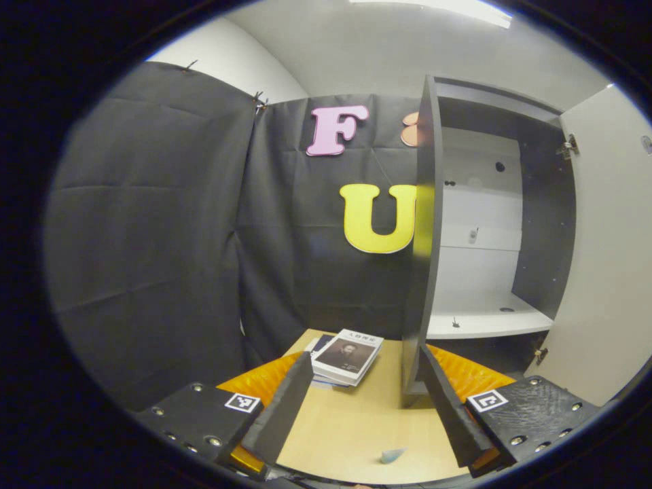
Prompt: Tell me which of the cabinet @ (x=487, y=225) and point (x=285, y=252) is more distant from the lens.
Response: point (x=285, y=252)

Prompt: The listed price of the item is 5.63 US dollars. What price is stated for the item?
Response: 5.63 US dollars

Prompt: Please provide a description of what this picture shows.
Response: A two-fingered gripper is positioned above a pale wooden table holding a small stack of books and a small grey-blue object, beside an open, empty cabinet and in front of a black cloth backdrop decorated with colourful letters.

Prompt: i need the depth for point (x=185, y=206)
Measure in mm. Just the number.
Response: 807

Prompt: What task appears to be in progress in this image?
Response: The exact task is unclear, but the open, empty gripper appears to be approaching the items on the table beside the open cabinet.

